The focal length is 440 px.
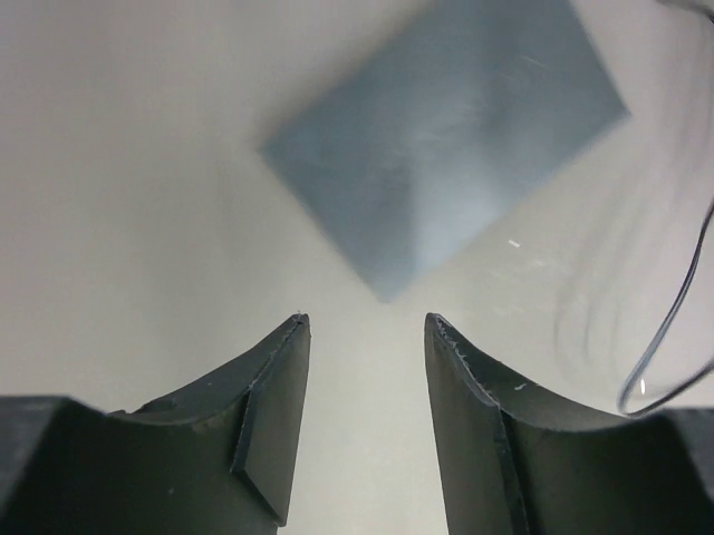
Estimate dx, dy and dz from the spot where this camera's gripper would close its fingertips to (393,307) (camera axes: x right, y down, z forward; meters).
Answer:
(0.017, 0.004, 0.109)

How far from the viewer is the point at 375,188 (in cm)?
21.4

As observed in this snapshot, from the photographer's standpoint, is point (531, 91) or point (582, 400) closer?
point (531, 91)

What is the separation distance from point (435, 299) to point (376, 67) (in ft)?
0.431

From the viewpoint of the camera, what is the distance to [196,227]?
233 millimetres

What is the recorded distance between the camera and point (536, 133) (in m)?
0.216

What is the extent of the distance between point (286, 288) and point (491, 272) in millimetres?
121

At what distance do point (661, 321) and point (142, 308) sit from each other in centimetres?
32.0

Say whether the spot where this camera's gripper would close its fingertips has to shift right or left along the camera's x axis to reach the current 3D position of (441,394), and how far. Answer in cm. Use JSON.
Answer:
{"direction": "right", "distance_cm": 2.0}

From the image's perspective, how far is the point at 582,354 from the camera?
0.281m

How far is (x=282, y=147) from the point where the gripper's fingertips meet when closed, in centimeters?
10.1

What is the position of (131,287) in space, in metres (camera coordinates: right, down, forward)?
(-0.127, 0.010, 0.237)

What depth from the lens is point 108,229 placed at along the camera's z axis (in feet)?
0.748

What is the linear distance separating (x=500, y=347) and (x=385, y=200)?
0.126 metres

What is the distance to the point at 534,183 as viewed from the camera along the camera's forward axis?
22.2 centimetres

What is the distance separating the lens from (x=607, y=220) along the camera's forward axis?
0.849 feet

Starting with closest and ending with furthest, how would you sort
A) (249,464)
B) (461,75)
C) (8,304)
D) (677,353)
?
(249,464) → (461,75) → (8,304) → (677,353)

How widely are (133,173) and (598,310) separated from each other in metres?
0.283

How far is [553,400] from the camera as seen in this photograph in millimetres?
77

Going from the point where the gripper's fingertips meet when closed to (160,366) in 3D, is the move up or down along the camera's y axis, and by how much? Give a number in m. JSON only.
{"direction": "down", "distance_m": 0.038}

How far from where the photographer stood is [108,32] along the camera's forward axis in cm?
20.5

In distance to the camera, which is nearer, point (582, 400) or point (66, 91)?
point (66, 91)

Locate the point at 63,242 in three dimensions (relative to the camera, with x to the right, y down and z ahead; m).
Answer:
(-0.158, -0.014, 0.227)

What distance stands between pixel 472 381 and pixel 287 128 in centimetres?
15.6

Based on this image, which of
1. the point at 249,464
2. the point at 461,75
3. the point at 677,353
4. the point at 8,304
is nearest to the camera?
the point at 249,464

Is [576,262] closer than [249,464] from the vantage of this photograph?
No

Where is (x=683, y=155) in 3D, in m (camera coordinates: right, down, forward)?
(0.189, -0.066, 0.254)
